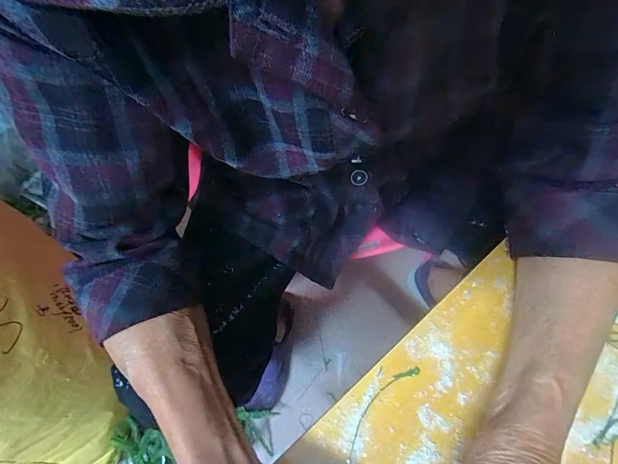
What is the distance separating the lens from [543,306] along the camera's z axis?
0.717ft

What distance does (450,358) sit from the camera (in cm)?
25.1

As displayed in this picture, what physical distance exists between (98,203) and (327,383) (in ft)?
2.014

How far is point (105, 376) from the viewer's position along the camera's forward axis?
550mm

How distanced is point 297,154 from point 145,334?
17.6 centimetres

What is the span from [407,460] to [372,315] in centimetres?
53.3

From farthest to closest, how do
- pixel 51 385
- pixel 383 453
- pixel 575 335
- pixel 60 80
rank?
pixel 51 385
pixel 383 453
pixel 575 335
pixel 60 80

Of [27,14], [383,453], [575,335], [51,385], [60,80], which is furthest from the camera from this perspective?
[51,385]

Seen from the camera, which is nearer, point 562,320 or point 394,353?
point 562,320

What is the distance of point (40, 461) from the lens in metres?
0.523

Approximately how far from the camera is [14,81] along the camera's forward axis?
0.181 m

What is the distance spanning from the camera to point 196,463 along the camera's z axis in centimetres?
18.4

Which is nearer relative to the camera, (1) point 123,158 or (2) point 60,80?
(2) point 60,80

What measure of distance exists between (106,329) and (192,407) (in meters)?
0.083

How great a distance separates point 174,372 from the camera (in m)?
0.220

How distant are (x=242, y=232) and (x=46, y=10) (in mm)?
240

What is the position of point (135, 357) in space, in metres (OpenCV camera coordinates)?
(-0.118, 0.086, 0.224)

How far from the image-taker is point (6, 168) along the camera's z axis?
81.3 centimetres

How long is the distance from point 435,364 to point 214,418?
161 mm

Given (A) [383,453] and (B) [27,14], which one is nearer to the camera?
(B) [27,14]

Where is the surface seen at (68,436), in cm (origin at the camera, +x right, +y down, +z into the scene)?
(-38.4, 32.7, 52.2)

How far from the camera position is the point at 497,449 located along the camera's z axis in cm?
17.7

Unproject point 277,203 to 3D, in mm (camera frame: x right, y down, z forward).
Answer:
(-36, -32, 386)
